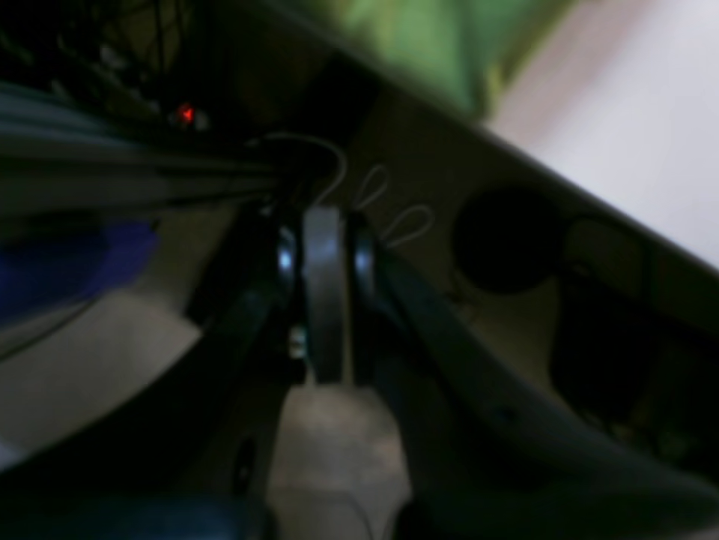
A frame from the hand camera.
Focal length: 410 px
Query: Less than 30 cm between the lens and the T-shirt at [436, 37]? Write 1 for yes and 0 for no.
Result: 1
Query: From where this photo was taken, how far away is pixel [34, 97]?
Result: 18.1 cm.
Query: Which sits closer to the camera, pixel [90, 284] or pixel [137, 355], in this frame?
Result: Pixel [90, 284].
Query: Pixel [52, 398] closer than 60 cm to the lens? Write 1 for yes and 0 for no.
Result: 0
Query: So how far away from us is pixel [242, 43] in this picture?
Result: 76.4 cm.
